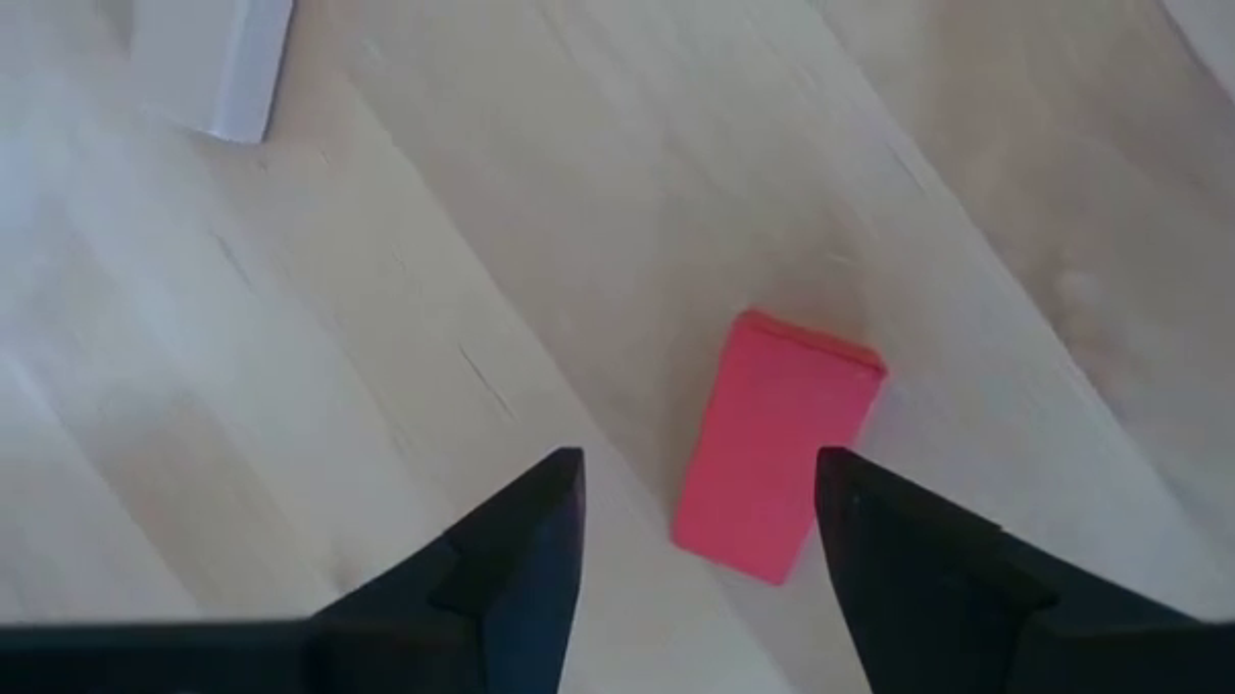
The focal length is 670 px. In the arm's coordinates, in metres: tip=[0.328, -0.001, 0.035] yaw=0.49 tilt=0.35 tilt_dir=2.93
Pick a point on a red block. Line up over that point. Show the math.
Red block: pixel (797, 388)
Where the gripper would land: (743, 431)
Error right in the picture: about 0.011 m
Error up in the picture: about 0.011 m
Picture right, in the arm's axes = (cos(yaw), sin(yaw)) = (cos(0.49), sin(0.49)) = (0.882, 0.471)
Picture up, in the arm's axes = (-sin(yaw), cos(yaw)) = (-0.471, 0.882)
Move = error right * picture right + error up * picture up = 0.011 * (0.882, 0.471) + 0.011 * (-0.471, 0.882) = (0.005, 0.015) m
Goal = tip + move = (0.328, -0.001) + (0.005, 0.015) = (0.333, 0.014) m
Length of the move = sqrt(0.005^2 + 0.015^2) = 0.016 m
Lined up to begin with (within 0.02 m)? 0.016 < 0.02, so yes
